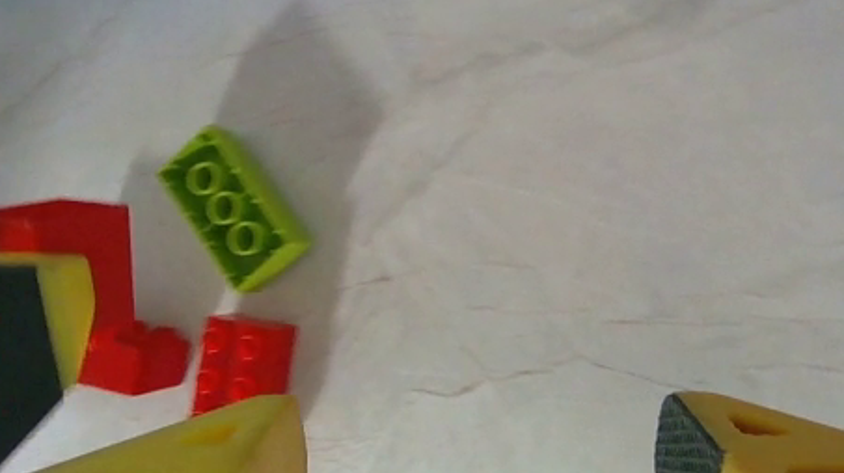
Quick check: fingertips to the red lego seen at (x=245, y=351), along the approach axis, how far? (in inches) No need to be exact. 6
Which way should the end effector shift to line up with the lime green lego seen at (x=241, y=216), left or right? left
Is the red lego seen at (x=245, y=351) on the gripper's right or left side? left
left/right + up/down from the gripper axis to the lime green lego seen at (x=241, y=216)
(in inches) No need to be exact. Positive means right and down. [-4, 3]
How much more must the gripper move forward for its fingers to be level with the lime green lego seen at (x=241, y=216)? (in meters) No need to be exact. 0.19
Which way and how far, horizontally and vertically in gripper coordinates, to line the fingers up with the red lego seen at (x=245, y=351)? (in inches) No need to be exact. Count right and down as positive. [-4, 5]
